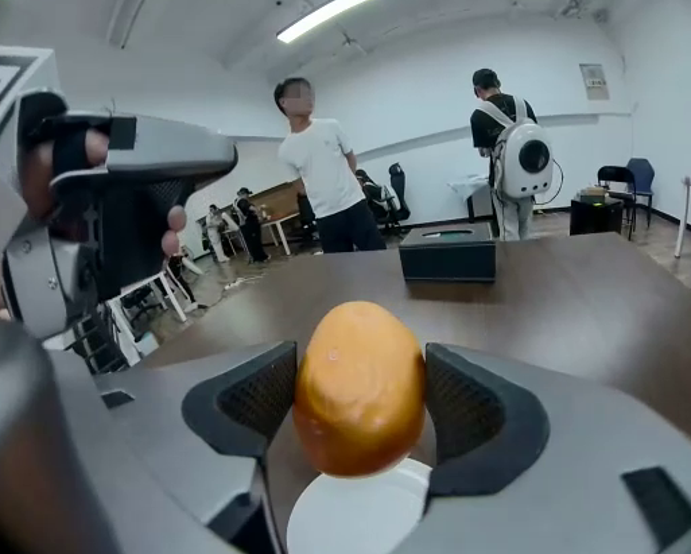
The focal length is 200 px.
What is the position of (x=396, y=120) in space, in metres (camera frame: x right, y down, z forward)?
(0.850, -2.635, 2.804)

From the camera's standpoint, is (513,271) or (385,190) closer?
(513,271)

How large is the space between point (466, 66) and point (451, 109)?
771 millimetres

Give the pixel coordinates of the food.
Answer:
(360,387)

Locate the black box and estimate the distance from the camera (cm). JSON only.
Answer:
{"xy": [446, 258], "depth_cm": 41.6}

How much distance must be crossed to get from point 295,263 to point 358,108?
11.831 feet

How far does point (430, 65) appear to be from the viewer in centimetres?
205.4

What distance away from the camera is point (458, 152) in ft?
8.772

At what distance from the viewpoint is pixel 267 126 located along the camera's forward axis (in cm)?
304.7

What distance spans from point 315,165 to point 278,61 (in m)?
3.403

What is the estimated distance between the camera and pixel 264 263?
4.395 meters

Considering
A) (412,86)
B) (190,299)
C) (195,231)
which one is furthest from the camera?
(195,231)

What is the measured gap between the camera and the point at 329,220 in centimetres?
146.7

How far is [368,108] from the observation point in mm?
2882

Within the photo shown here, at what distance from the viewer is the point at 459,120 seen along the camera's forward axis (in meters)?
2.367

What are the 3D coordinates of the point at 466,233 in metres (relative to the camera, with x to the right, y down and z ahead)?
(0.275, -0.092, 0.412)

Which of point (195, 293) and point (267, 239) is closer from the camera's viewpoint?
point (195, 293)

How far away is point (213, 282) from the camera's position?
13.941 feet

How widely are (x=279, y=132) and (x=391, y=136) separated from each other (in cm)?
216.1

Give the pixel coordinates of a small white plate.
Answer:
[350, 519]
